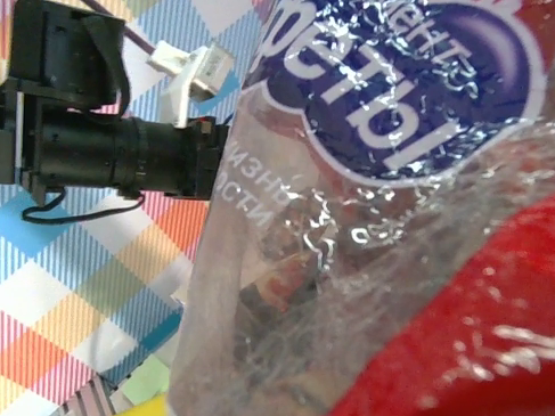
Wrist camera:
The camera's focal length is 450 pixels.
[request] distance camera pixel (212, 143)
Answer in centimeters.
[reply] 35.5 cm
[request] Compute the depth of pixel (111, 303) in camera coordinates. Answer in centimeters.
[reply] 77.8 cm
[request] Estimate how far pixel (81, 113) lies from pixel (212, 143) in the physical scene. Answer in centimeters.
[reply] 9.6 cm
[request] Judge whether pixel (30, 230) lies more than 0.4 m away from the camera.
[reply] yes
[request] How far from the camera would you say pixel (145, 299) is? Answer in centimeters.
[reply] 81.2 cm
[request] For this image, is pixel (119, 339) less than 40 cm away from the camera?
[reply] no
